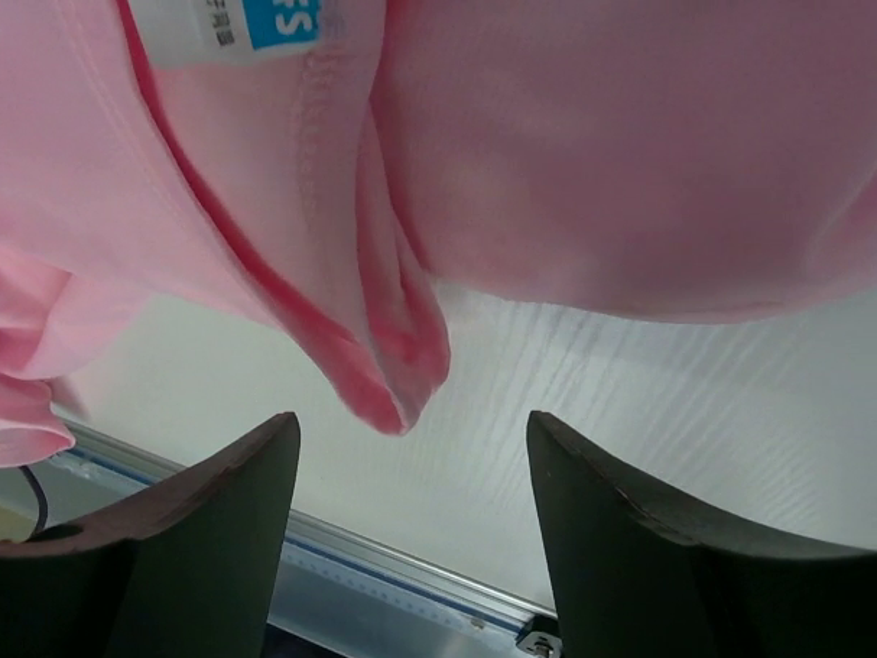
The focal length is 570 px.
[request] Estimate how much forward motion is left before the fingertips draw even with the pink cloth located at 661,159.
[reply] 1.3 cm
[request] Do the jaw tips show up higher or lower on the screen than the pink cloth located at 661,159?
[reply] lower
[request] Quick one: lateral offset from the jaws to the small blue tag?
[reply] 2.0 cm to the left
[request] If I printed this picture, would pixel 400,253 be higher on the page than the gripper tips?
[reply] yes
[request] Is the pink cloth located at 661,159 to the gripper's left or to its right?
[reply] right
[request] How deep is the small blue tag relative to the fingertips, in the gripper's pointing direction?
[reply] 1.3 cm
